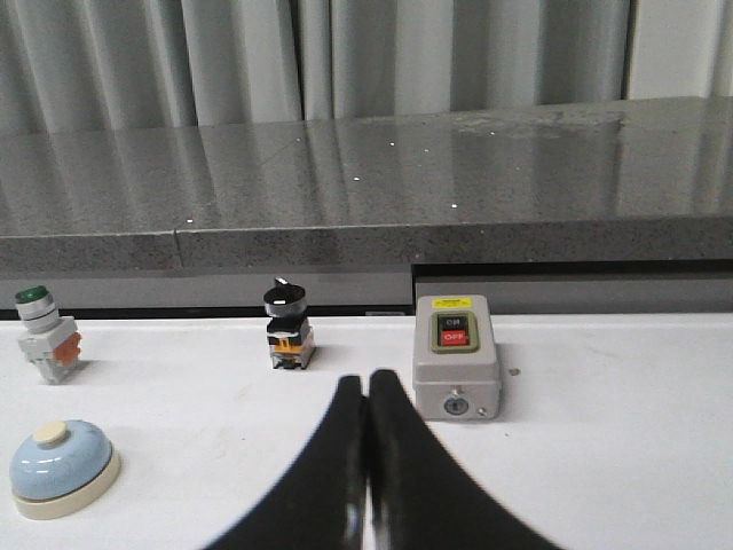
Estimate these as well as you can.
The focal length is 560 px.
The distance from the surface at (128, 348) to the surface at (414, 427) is 0.499 metres.
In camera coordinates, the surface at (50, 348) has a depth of 0.469 metres.
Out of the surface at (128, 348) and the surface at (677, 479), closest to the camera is the surface at (677, 479).
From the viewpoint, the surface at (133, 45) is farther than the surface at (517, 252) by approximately 0.626 metres.
